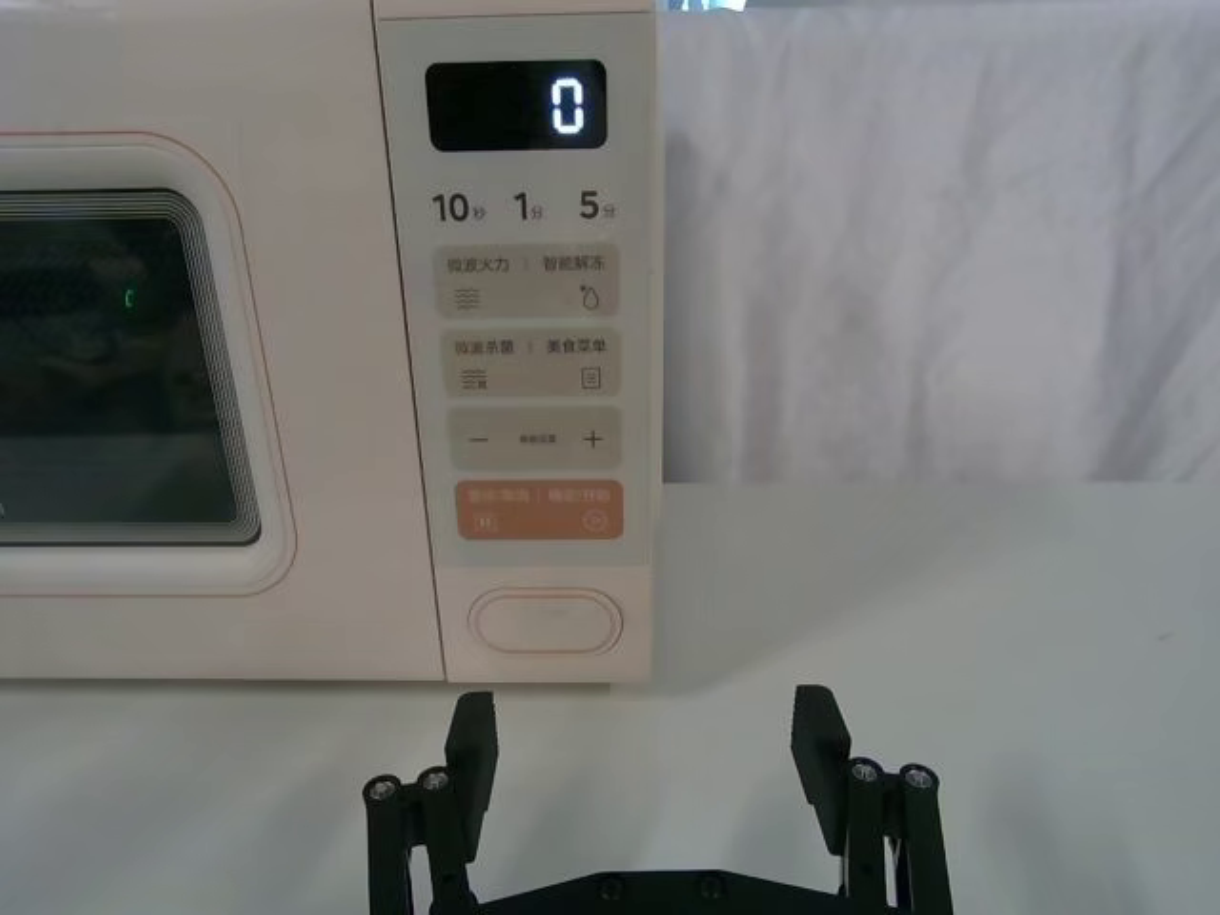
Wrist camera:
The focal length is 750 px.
The real-world length of the display at (509, 103) comes to approximately 5cm.
Measured along its longest side, the button at (515, 620) is about 6cm.
The display at (509, 103) appears at a camera distance of 22cm.
The camera sees the button at (515, 620) at a depth of 28cm.
